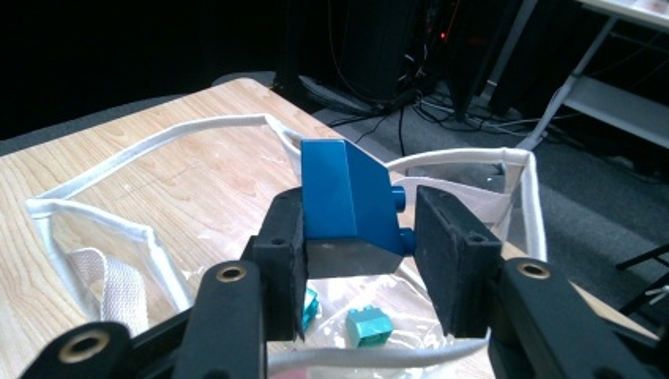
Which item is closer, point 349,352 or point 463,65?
point 349,352

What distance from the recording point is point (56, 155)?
0.431m

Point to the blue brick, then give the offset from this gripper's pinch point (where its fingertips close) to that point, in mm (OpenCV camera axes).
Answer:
(347, 202), offset (-5, -5, -21)

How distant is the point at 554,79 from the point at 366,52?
1.009 metres

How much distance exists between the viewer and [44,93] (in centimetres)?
111.2

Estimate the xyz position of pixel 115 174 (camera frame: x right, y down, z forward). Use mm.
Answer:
(-268, -20, 420)

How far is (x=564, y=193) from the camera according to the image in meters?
1.571

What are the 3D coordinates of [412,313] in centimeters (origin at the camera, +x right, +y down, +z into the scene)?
(7.8, 12.1, 33.7)

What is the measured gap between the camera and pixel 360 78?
5.471 ft

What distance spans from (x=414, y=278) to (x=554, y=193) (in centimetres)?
152.3

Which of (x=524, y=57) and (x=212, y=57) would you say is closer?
(x=212, y=57)

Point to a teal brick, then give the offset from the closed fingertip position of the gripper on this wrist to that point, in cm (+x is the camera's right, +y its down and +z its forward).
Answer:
[368,326], offset (2.1, 10.7, 18.0)

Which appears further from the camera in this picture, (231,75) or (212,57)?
(231,75)

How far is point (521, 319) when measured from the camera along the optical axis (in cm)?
5.8

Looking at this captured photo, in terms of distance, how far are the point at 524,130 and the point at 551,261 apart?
0.912 metres

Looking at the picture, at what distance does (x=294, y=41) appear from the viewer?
1515mm

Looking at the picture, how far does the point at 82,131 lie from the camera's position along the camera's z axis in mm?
470

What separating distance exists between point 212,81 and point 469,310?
5.316ft

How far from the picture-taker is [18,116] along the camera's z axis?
1.099 m
